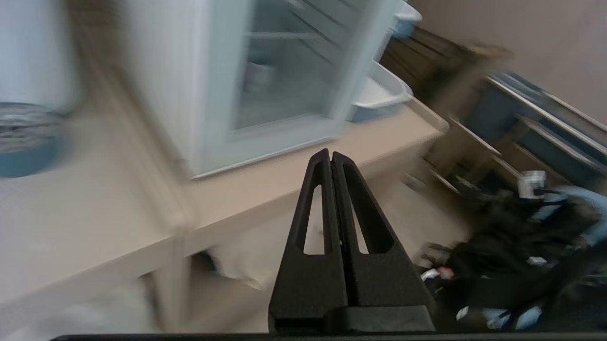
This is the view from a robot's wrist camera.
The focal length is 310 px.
Prompt: So how far is the spot at (280,22) from the spot at (266,158)?
A) 34 centimeters B) 16 centimeters
Response: A

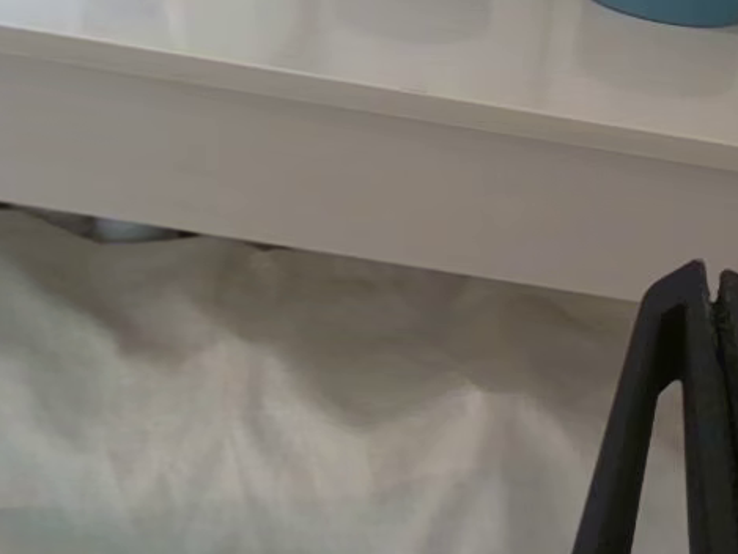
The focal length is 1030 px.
Prompt: So how far is the spot at (509,430) from the spot at (413,474)?
A) 5 centimeters B) 12 centimeters C) 8 centimeters D) 4 centimeters
Response: C

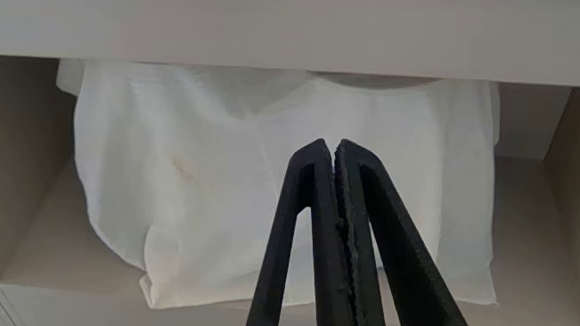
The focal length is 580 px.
Prompt: So how far is the spot at (526,240) from the spot at (262,184)?
A) 24 centimeters B) 41 centimeters
Response: B

